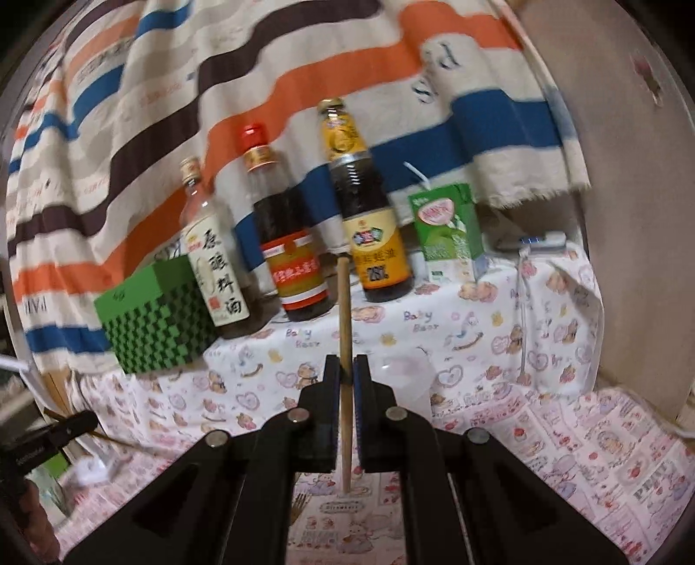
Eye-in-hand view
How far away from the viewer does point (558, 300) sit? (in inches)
About 10.0 inches from the camera.

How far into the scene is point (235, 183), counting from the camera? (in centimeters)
Depth: 30.2 centimeters.

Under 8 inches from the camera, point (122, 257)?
No

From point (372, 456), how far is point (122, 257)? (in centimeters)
Approximately 47.4 centimeters.

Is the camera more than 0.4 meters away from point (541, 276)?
No

